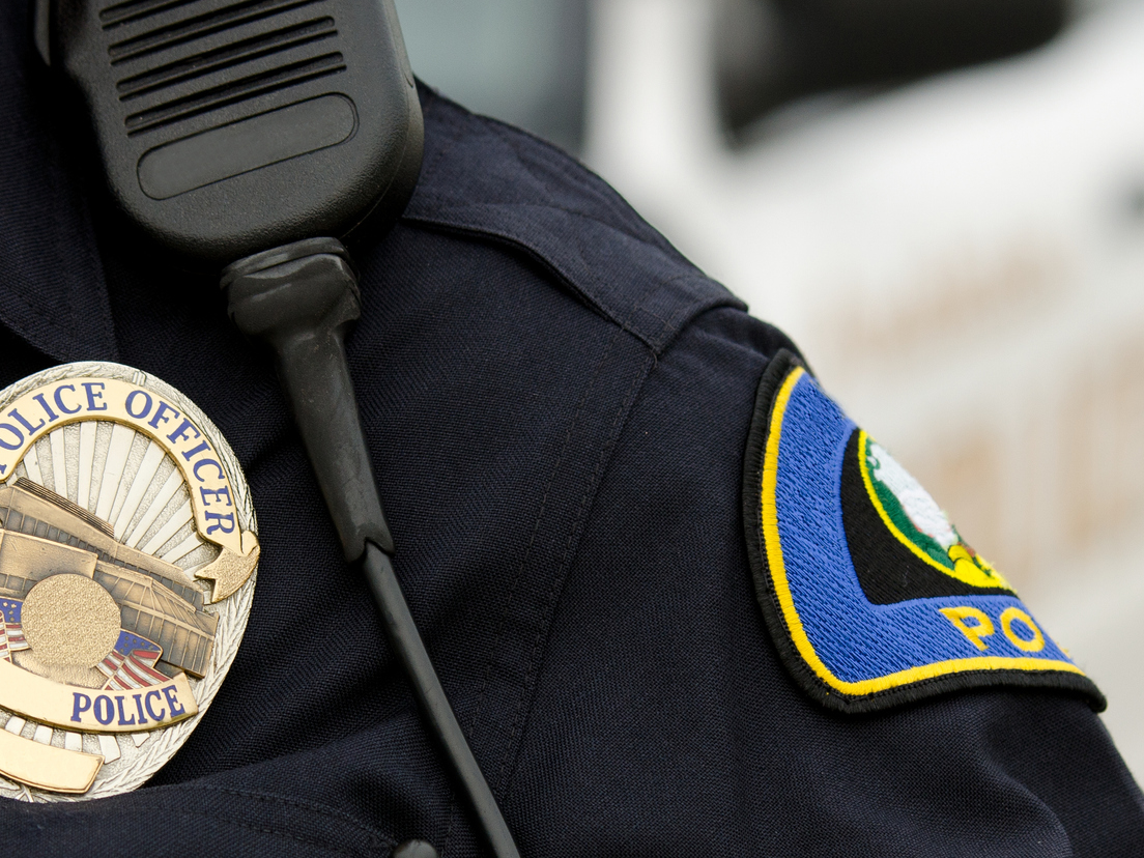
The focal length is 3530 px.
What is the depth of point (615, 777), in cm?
58.5
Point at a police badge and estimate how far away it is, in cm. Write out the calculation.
Pixel: (81, 579)
Edges: (37, 796), (125, 368)
Apparent size = √((125 - 37)² + (796 - 368)²) = 437 px
Physical size ≈ 7.3 cm
Distance = focal length × physical size / apparent size = 3530 × 7.3 / 437 = 59.0 cm
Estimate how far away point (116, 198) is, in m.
0.60
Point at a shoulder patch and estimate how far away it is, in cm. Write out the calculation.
Pixel: (873, 567)
Edges: (749, 430), (1097, 708)
Apparent size = √((1097 - 749)² + (708 - 430)²) = 445 px
Physical size ≈ 7.8 cm
Distance = focal length × physical size / apparent size = 3530 × 7.8 / 445 = 61.9 cm
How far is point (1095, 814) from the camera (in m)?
0.62
